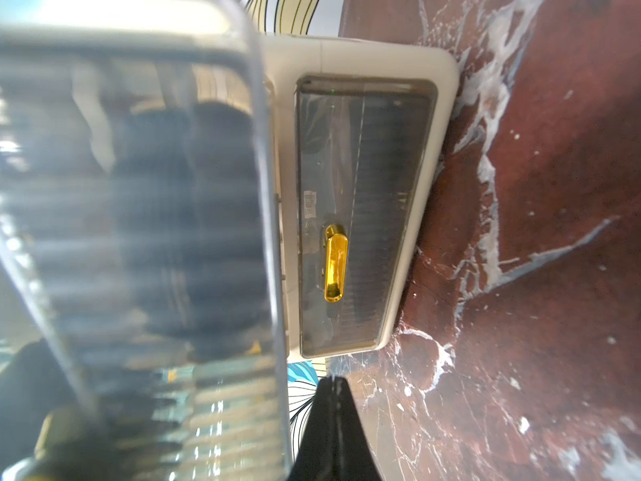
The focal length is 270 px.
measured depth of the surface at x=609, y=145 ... 7 centimetres
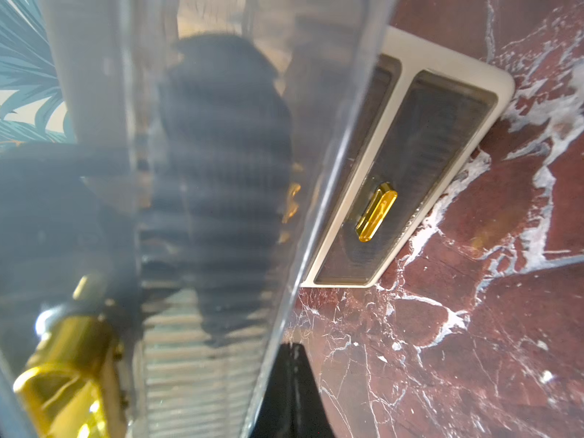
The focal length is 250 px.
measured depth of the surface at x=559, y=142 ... 14 centimetres
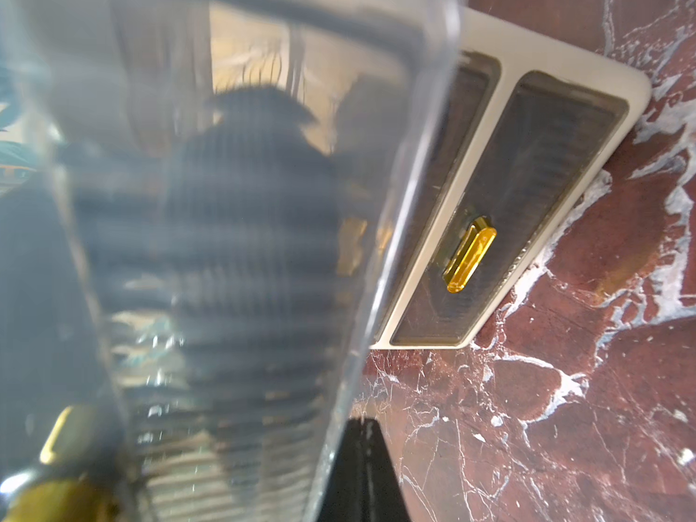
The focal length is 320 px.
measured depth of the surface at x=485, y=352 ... 26 centimetres
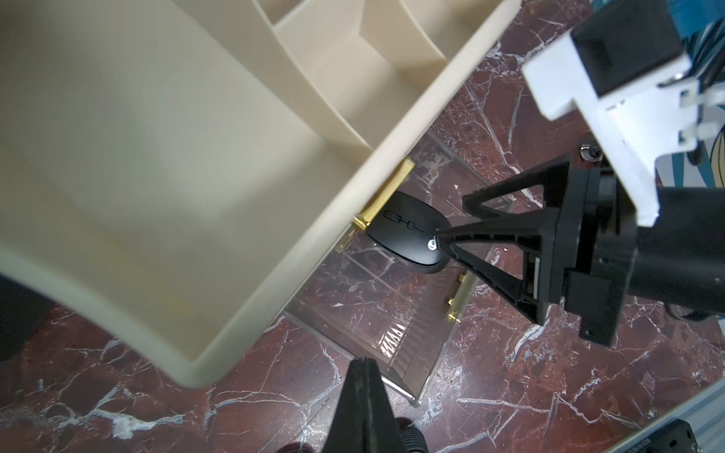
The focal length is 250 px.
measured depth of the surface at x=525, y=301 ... 15 centimetres
